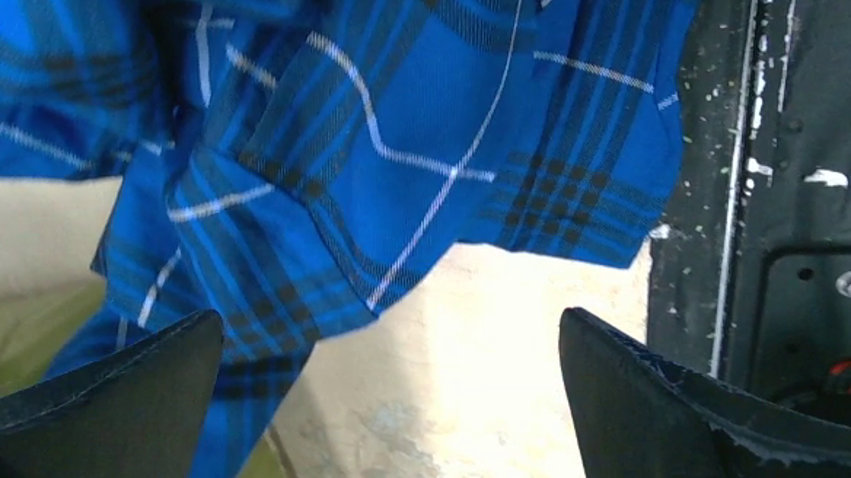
- Does the direction the gripper faces take it within 0.01 m of the blue cloth at pixel (x=337, y=76)? Write 1 for yes and 0 for no.
- 0
